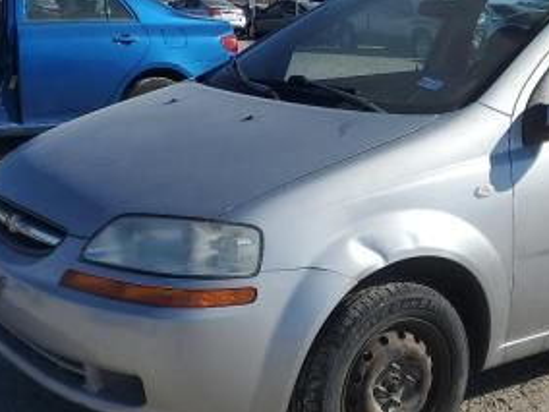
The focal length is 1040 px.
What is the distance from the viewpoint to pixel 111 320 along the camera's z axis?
302 centimetres

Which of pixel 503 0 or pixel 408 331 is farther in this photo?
pixel 503 0

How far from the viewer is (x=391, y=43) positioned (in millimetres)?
4174

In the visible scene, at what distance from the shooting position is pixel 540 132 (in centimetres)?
349

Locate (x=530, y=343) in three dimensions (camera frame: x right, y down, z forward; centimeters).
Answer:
(91, 49, 365)

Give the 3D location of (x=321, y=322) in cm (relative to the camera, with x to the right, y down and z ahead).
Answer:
(14, 34, 306)

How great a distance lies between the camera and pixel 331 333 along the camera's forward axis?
312 centimetres

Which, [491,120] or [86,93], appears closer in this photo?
[491,120]

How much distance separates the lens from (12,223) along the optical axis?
3478mm

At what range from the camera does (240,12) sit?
3542cm

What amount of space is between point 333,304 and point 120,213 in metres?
0.68

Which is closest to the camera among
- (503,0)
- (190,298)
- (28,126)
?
(190,298)

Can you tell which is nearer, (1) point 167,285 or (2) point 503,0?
(1) point 167,285

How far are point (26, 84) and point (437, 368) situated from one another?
5.30 m

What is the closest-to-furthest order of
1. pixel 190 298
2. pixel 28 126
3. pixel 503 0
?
pixel 190 298
pixel 503 0
pixel 28 126

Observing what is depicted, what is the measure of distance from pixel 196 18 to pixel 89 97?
1.26 m

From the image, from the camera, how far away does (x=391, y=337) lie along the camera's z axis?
3.27 m

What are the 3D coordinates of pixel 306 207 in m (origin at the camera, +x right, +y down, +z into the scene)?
(0.09, 0.01, 3.06)

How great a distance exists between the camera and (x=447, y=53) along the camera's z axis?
3.84 m

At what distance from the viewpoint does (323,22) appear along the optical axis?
14.8 feet

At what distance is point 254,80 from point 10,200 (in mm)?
1170

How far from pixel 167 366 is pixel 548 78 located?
1.67m

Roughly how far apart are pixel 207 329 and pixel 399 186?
29.2 inches
